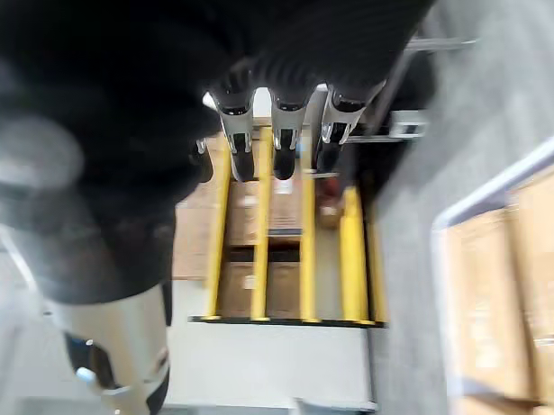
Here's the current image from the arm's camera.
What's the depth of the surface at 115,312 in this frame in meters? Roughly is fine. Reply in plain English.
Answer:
0.08 meters from the camera.
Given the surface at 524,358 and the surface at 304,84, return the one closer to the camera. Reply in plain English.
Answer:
The nearer one is the surface at 304,84.
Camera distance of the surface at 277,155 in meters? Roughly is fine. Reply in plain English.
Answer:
I'd estimate 0.15 meters.
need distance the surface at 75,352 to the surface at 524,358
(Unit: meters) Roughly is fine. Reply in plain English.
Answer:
Estimated: 0.48 meters.
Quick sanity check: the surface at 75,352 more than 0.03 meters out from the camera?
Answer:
Yep.
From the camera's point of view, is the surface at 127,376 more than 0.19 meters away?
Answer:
Nope.
